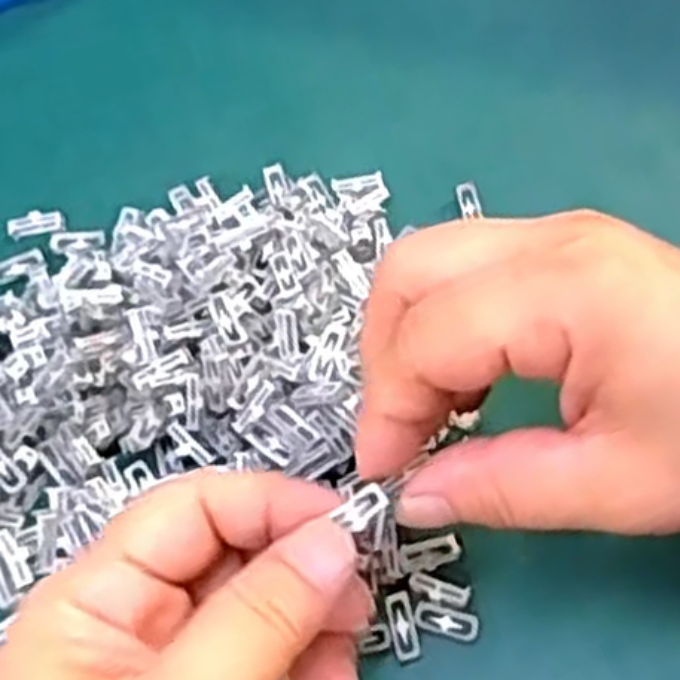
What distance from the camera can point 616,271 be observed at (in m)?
0.209

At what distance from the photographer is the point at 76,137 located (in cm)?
37.5

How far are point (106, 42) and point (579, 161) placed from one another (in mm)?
181

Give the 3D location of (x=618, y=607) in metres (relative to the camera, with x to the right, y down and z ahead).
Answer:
(0.074, 0.070, 0.278)

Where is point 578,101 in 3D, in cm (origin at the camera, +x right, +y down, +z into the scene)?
(8.0, -8.1, 34.1)

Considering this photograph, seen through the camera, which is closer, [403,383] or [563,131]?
[403,383]

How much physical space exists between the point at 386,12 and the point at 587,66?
7.8 cm

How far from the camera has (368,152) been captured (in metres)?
0.350

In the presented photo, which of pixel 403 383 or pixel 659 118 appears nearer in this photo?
pixel 403 383

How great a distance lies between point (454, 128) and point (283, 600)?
179 millimetres

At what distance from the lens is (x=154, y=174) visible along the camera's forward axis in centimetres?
36.2

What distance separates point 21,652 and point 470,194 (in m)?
0.183

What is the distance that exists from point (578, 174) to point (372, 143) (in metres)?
0.070

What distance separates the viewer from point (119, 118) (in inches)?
14.86

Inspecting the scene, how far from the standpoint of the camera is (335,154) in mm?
352

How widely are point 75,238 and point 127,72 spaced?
0.074 meters

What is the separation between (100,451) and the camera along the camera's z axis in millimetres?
313

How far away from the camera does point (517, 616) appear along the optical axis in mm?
283

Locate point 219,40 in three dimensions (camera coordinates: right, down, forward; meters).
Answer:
(-0.043, -0.111, 0.386)

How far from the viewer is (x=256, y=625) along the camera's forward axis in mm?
223
